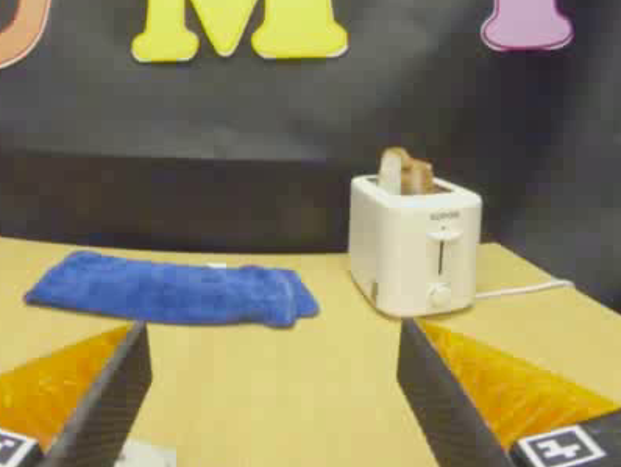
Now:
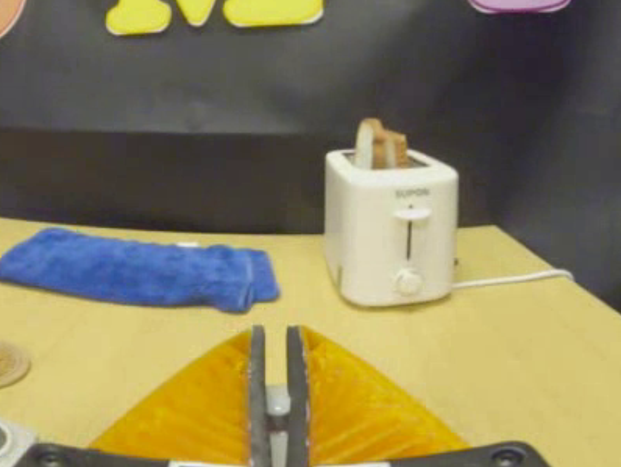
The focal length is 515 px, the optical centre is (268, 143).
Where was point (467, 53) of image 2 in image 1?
[477, 87]
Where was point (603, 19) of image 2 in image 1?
[599, 55]
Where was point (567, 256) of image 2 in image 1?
[566, 269]
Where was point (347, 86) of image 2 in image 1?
[367, 116]
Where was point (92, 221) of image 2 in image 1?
[114, 242]
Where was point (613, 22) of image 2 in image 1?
[609, 58]
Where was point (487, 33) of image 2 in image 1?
[496, 68]
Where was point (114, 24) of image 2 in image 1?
[140, 50]
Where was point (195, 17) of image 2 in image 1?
[223, 48]
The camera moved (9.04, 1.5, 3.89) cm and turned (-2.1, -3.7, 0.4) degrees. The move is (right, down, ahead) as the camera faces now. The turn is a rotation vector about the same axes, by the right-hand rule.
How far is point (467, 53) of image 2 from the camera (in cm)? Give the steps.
Match in image 1: (477, 87)
Lens distortion: too large to triangulate
Depth ≈ 69.0 cm
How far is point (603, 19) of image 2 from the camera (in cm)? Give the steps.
Match in image 1: (599, 55)
Lens distortion: too large to triangulate
Depth ≈ 60.7 cm
